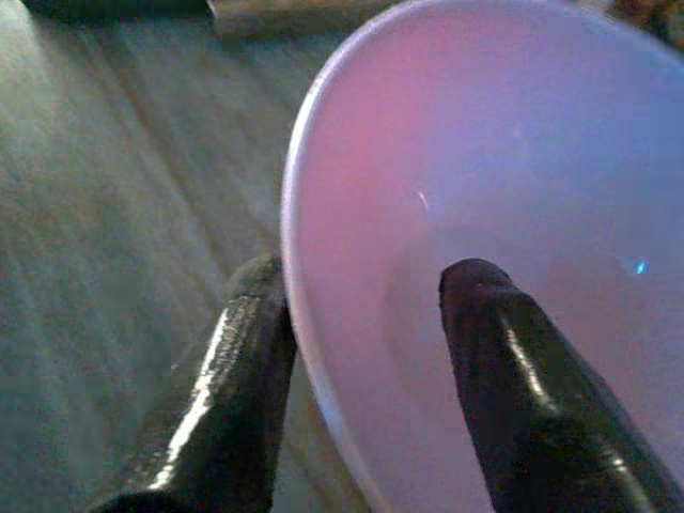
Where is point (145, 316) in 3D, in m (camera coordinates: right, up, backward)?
(-0.063, -0.021, -0.138)

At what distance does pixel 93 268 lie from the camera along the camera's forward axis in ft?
0.478

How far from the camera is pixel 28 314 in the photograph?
0.442 ft

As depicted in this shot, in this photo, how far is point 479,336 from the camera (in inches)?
2.93

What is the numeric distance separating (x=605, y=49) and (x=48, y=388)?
0.202 metres

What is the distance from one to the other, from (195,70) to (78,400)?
0.157 meters

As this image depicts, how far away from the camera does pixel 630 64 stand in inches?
5.67

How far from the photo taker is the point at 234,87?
0.676ft

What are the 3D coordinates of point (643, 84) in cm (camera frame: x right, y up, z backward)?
(10.1, 5.6, -14.5)

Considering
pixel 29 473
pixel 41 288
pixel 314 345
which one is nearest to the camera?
pixel 314 345

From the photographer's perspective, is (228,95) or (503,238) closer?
(503,238)

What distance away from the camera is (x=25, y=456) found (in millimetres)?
114

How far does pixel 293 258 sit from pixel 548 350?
0.146 feet

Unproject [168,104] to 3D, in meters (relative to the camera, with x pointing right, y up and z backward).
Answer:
(-0.079, 0.067, -0.196)

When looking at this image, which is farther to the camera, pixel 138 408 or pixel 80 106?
pixel 80 106

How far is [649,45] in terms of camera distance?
0.146 metres

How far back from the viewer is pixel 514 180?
5.91 inches

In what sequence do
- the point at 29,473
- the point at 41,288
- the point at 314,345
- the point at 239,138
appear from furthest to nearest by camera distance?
the point at 239,138
the point at 41,288
the point at 29,473
the point at 314,345

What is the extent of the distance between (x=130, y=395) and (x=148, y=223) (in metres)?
0.063

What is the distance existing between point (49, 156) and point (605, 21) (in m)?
0.208

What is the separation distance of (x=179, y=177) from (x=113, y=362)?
76 mm

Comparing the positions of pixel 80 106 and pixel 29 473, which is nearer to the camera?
pixel 29 473

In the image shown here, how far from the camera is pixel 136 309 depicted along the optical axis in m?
0.139
